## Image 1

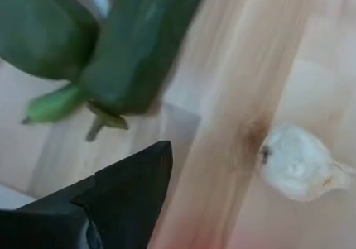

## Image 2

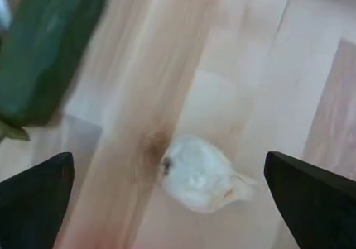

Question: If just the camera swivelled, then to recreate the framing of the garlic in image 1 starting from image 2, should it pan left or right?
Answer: left

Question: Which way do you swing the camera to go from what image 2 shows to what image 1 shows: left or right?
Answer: left

